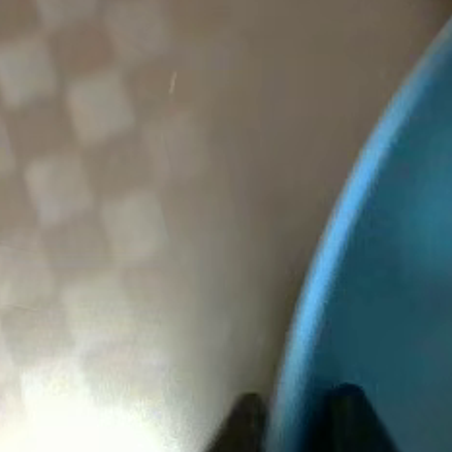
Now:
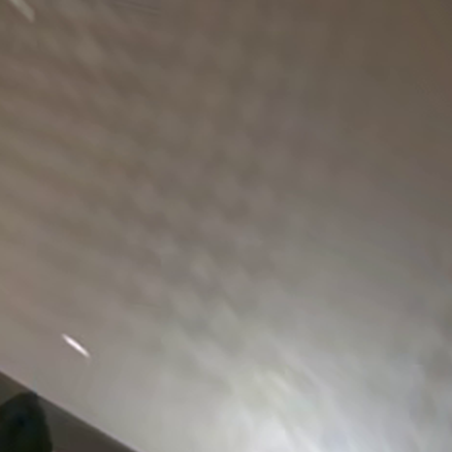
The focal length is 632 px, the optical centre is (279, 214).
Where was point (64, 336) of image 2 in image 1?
out of view
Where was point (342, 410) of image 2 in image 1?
out of view
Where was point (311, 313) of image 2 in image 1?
out of view
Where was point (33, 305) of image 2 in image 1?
out of view
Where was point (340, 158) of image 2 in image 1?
out of view
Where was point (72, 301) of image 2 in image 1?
out of view
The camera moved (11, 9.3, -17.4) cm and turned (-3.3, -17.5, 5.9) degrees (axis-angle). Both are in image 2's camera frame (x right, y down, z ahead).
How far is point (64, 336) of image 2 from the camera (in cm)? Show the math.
Same point in image 1: out of view, so can't triangulate
Depth ≈ 29.0 cm
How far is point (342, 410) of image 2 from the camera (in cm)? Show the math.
Same point in image 1: out of view, so can't triangulate
Depth ≈ 24.2 cm
